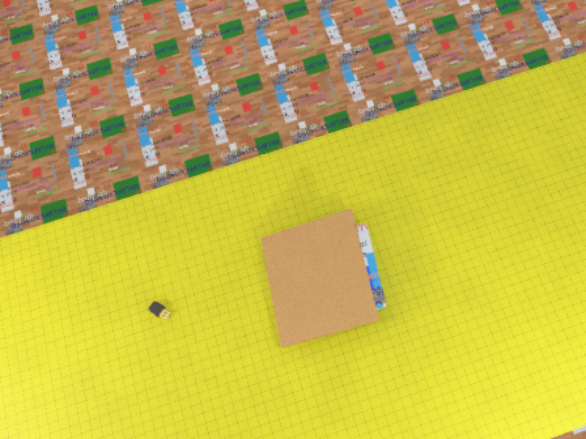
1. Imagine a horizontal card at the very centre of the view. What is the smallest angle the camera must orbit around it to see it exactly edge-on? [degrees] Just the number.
69
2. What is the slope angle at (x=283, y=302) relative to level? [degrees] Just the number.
15
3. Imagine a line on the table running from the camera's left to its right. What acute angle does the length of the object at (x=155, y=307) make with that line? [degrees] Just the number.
35
